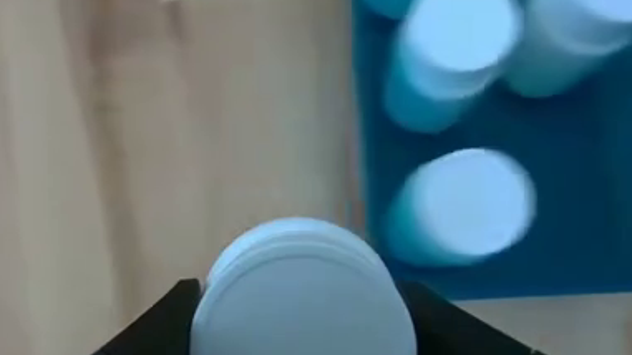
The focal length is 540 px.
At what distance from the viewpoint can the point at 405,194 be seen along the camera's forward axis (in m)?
0.204

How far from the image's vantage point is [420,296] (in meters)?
0.100

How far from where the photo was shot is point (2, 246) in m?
0.252

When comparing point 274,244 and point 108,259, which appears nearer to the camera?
point 274,244

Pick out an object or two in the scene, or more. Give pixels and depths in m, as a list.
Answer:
- upright pill bottle [302, 340]: 0.088 m

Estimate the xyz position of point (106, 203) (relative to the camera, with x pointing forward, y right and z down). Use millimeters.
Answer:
(258, -105, 13)

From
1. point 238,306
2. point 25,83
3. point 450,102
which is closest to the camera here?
point 238,306

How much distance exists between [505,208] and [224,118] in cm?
14.0

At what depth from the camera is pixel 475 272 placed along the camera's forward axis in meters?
0.256

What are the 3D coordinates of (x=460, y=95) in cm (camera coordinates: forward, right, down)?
(21.4, 5.4, -3.1)

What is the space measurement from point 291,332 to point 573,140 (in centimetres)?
22.4

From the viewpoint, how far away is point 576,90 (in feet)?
0.900

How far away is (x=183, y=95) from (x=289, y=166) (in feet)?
0.214

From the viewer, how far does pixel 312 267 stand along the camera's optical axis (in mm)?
89

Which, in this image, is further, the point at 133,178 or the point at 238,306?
the point at 133,178

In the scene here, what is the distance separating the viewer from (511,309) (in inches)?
9.96

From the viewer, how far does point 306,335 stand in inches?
3.48

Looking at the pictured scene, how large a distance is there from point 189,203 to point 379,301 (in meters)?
0.185
